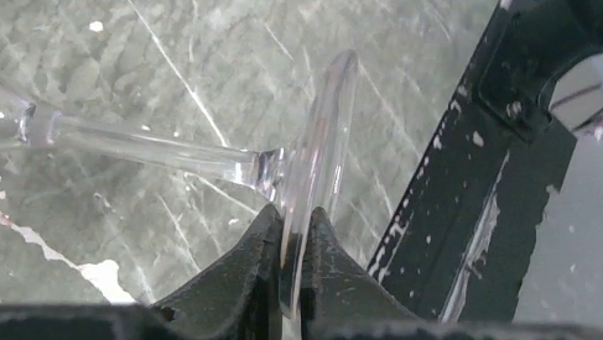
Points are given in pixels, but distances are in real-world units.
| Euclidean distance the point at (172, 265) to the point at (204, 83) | 4 inches. |
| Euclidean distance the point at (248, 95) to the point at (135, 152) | 3 inches. |
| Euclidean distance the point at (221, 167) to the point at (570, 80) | 14 inches. |
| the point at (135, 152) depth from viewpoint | 12 inches. |
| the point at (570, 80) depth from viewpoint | 19 inches. |
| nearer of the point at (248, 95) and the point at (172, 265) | The point at (172, 265). |
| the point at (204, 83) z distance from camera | 13 inches. |
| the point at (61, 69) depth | 12 inches. |
